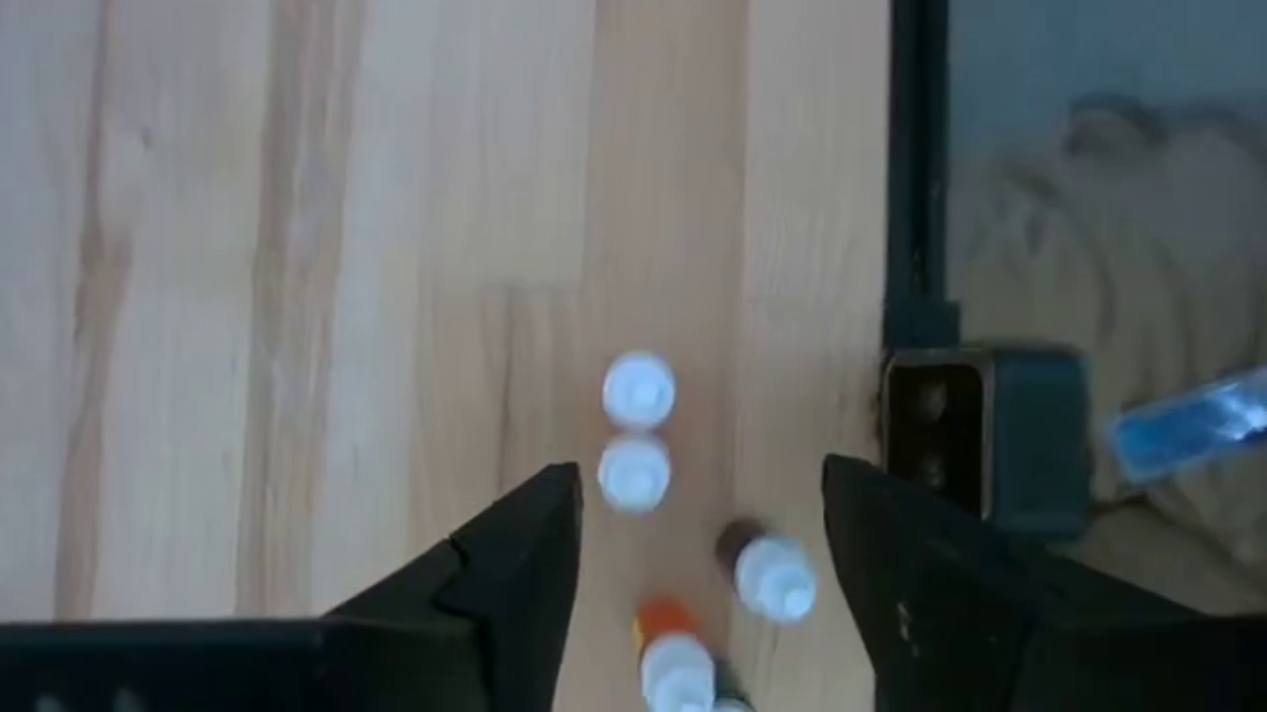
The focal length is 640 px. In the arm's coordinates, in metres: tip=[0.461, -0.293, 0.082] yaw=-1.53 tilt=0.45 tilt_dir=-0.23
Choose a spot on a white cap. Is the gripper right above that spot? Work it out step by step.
White cap: pixel (640, 388)
Spot straight below the gripper: (662, 460)
Gap right in the picture: about -0.004 m
Gap up in the picture: about 0.016 m
Picture right, in the arm's axes = (cos(yaw), sin(yaw)) = (cos(-1.53), sin(-1.53)) = (0.041, -0.999)
Picture up, in the arm's axes = (-sin(yaw), cos(yaw)) = (0.999, 0.041)
Move = gap right * picture right + gap up * picture up = -0.004 * (0.041, -0.999) + 0.016 * (0.999, 0.041) = (0.016, 0.005) m
Target = tip + move = (0.461, -0.293) + (0.016, 0.005) = (0.477, -0.288) m
Distance to move = sqrt(0.016^2 + 0.005^2) = 0.017 m
Lined up (within 0.02 m)? 0.017 < 0.02, so yes
